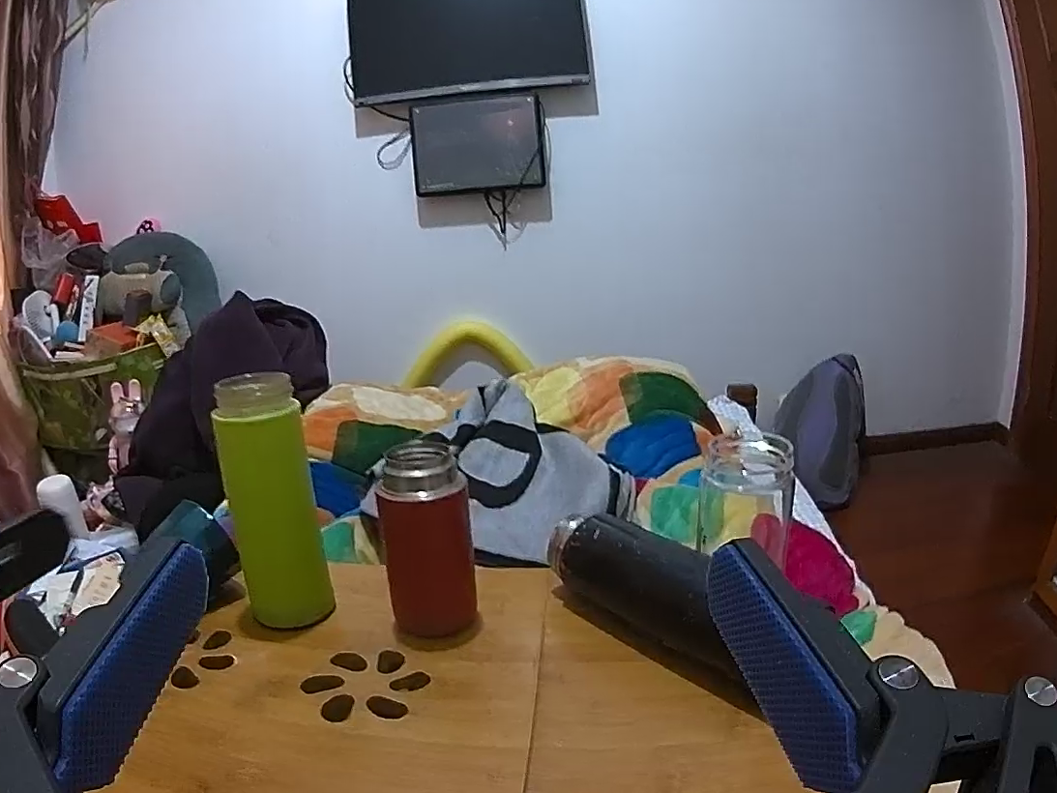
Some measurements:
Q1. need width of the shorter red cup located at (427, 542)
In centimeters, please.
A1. ~6.0 cm

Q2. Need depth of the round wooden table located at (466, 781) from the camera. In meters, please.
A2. ~0.253 m

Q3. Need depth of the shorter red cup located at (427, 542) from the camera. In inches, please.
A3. ~14.5 in

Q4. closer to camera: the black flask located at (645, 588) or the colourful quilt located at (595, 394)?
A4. the black flask

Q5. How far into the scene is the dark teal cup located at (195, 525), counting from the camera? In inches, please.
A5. ~16.6 in

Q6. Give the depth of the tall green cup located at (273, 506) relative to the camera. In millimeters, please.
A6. ~386 mm

